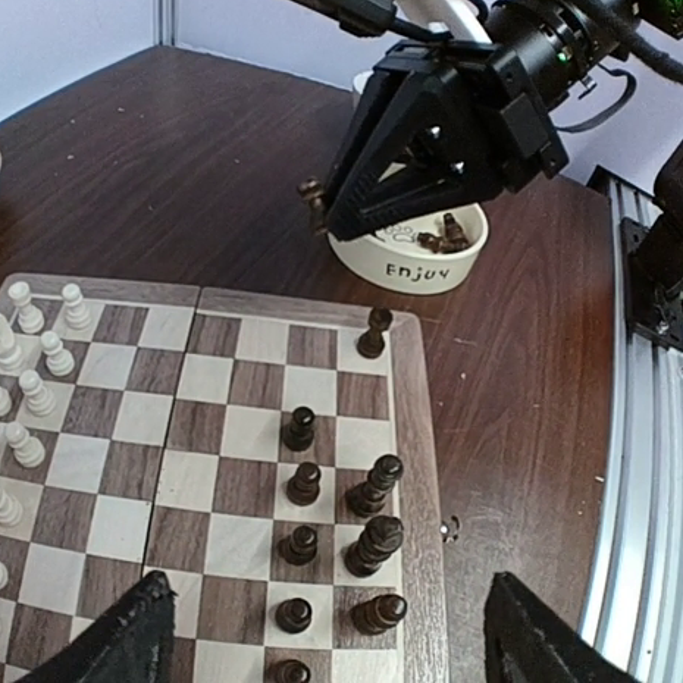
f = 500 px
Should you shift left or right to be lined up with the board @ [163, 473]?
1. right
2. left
2. left
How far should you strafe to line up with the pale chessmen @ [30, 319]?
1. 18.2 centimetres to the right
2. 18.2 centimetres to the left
2. 18.2 centimetres to the left
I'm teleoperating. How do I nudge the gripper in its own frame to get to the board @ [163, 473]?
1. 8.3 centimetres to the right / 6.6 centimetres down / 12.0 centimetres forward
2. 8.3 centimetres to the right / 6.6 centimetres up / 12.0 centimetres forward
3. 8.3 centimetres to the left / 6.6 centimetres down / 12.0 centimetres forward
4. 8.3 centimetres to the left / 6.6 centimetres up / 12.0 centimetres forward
3. 8.3 centimetres to the left / 6.6 centimetres down / 12.0 centimetres forward
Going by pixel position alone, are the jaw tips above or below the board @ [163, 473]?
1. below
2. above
1. below
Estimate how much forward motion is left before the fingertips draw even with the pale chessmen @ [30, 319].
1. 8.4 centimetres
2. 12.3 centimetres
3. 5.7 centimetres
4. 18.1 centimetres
4. 18.1 centimetres
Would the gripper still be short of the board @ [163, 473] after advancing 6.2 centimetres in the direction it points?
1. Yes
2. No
1. Yes
